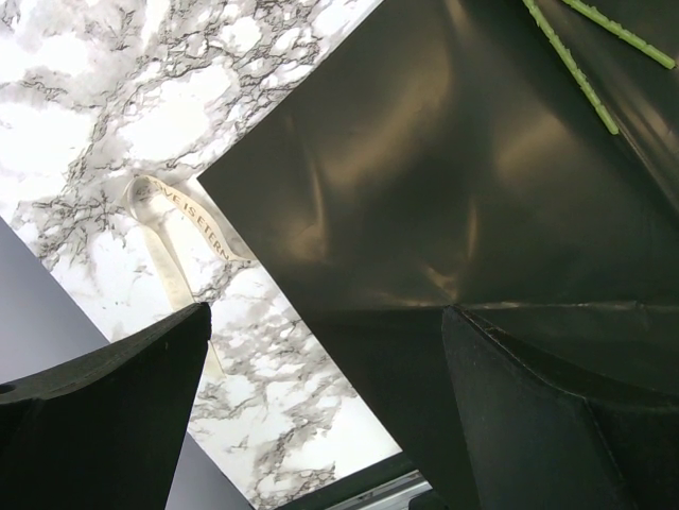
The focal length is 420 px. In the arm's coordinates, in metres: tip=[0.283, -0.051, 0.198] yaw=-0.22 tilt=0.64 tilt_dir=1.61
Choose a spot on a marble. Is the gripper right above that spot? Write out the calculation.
Marble: pixel (121, 89)
Where the gripper would land: (376, 228)
Gap right in the picture ≈ -0.209 m
Gap up in the picture ≈ 0.105 m
Picture right, in the arm's axes = (cos(yaw), sin(yaw)) = (cos(-0.22), sin(-0.22)) = (0.976, -0.218)
Picture up, in the arm's axes = (-sin(yaw), cos(yaw)) = (0.218, 0.976)
Move = gap right × picture right + gap up × picture up = -0.209 × (0.976, -0.218) + 0.105 × (0.218, 0.976) = (-0.181, 0.148) m
New position = tip + move = (0.283, -0.051) + (-0.181, 0.148) = (0.102, 0.097) m
Distance to move = √((-0.181)² + 0.148²) = 0.234 m
Lined up (within 0.02 m)? 0.234 ≥ 0.02, so no
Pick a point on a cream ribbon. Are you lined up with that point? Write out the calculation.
Cream ribbon: pixel (166, 260)
Where the gripper would land: (376, 228)
Gap right in the picture ≈ -0.191 m
Gap up in the picture ≈ -0.039 m
Picture right, in the arm's axes = (cos(yaw), sin(yaw)) = (cos(-0.22), sin(-0.22)) = (0.976, -0.218)
Picture up, in the arm's axes = (-sin(yaw), cos(yaw)) = (0.218, 0.976)
Move = gap right × picture right + gap up × picture up = -0.191 × (0.976, -0.218) + (-0.039) × (0.218, 0.976) = (-0.195, 0.004) m
New position = tip + move = (0.283, -0.051) + (-0.195, 0.004) = (0.088, -0.047) m
Distance to move = √((-0.195)² + 0.004²) = 0.195 m
Lined up (within 0.02 m)? 0.195 ≥ 0.02, so no
